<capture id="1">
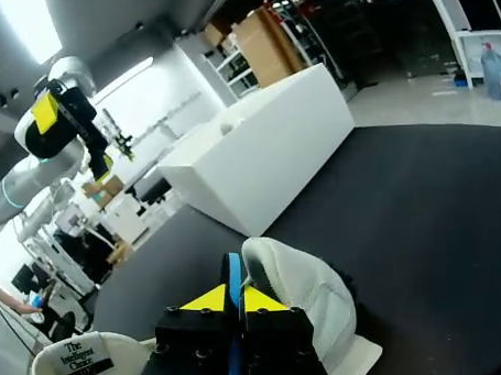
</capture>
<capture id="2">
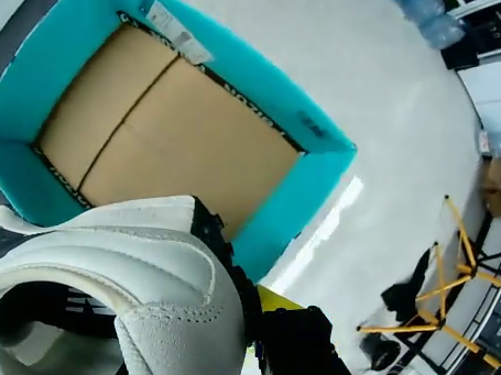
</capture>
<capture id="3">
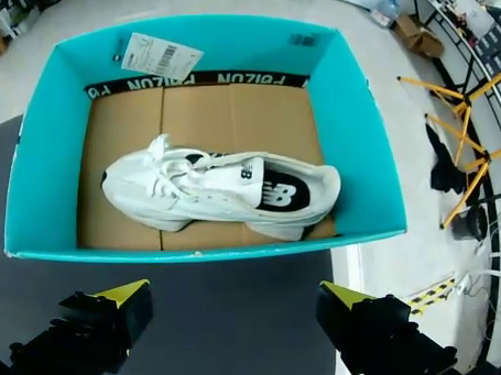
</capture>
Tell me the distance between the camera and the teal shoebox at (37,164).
0.2 metres
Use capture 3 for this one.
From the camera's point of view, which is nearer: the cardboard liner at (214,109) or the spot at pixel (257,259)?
The spot at pixel (257,259)
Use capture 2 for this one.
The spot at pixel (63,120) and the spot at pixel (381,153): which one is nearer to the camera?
The spot at pixel (63,120)
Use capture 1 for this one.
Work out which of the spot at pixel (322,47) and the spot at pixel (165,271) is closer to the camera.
The spot at pixel (165,271)
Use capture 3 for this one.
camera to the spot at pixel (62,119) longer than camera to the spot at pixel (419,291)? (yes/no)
No
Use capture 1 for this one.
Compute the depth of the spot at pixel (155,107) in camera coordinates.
4.1 metres
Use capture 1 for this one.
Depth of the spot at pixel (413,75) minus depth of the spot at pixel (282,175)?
2.0 metres
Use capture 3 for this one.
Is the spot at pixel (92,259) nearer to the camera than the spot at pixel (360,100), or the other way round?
The spot at pixel (92,259)
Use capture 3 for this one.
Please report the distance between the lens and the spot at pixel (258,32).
0.3 metres
